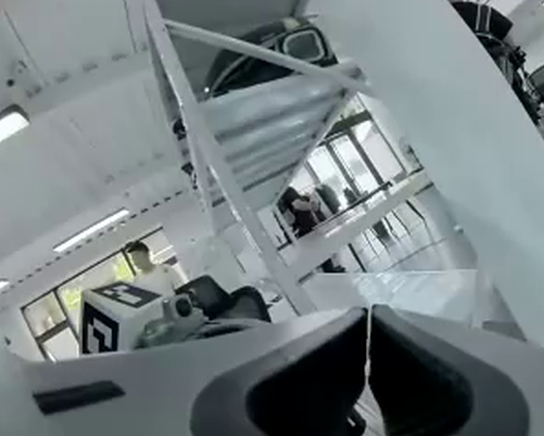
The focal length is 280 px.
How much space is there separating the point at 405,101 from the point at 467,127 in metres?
0.169

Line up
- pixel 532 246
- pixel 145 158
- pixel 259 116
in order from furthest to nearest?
pixel 145 158 → pixel 259 116 → pixel 532 246

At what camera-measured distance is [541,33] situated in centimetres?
255.4

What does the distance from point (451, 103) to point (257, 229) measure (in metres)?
0.493

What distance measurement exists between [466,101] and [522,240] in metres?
0.357

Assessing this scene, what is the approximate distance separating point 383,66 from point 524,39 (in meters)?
5.420

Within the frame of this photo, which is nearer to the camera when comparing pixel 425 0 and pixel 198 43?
pixel 425 0

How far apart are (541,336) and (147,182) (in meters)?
4.560

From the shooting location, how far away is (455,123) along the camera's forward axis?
0.483 metres

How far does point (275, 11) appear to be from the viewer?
36.60 inches

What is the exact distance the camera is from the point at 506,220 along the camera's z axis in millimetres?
475

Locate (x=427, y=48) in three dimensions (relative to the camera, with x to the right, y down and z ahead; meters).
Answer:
(0.313, -0.367, 0.456)

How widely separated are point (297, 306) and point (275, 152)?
2.916 feet

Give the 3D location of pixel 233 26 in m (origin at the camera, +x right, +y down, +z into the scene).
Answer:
(-0.188, -0.691, 0.925)

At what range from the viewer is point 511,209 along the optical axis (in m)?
0.453

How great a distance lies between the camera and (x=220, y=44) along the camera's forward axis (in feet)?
2.102

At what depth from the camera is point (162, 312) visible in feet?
0.930

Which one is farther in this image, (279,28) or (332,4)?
(279,28)

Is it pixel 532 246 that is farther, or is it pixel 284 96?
pixel 284 96

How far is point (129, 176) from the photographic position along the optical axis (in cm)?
385.6

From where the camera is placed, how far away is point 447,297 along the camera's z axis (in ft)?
2.639

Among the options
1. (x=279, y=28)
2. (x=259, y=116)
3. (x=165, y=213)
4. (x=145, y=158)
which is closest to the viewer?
(x=279, y=28)

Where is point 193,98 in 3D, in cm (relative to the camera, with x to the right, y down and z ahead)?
(-18.1, -24.9, 58.9)
